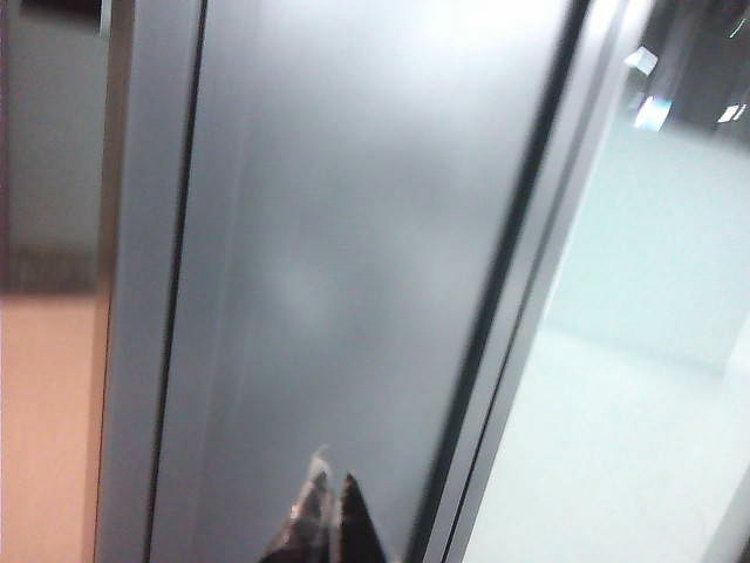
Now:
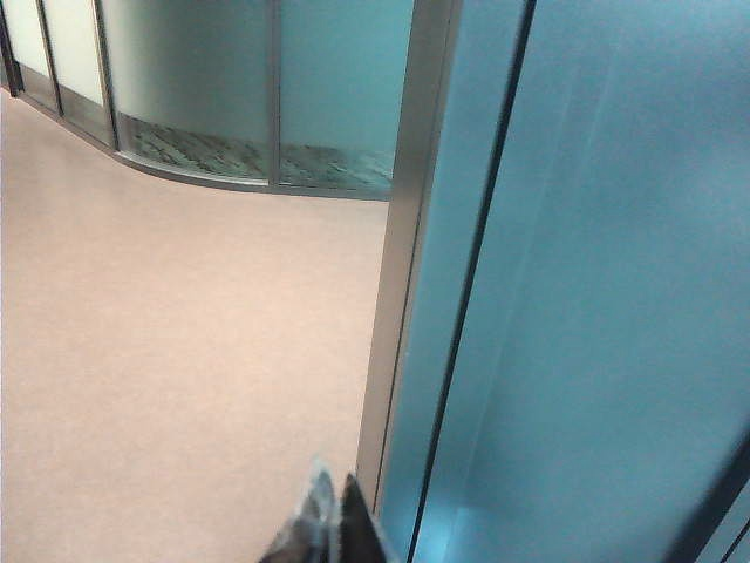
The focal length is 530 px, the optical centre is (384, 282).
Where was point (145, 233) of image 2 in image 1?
out of view
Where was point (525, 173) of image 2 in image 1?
[184, 447]
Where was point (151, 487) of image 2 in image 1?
out of view
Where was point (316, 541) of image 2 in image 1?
on the gripper
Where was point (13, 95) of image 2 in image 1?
out of view
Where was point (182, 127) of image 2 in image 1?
out of view
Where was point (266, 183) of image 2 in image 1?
out of view
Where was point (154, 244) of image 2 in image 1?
out of view
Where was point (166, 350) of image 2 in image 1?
out of view
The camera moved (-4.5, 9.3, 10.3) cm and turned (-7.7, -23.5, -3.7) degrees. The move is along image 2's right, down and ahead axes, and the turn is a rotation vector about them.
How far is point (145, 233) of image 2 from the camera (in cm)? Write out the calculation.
Same point in image 1: out of view, so can't triangulate
Depth ≈ 204.1 cm
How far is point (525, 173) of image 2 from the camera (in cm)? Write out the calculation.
Same point in image 1: (184, 447)
Lens distortion: small
Without the rotation = (184, 447) rotated by (7.7, 23.5, 3.7) degrees = (406, 358)
Disparity in y = 358 - 173 = 185 px
Pixels from centre = 358 - 282 = 76 px
Depth = (focal length · move down - pixels from centre · move ahead) / disparity = (530 · 9.3 - 76 · 10.3) / 185 = (4929 - 782.8) / 185 = 4146.2 / 185 = 22.4 cm
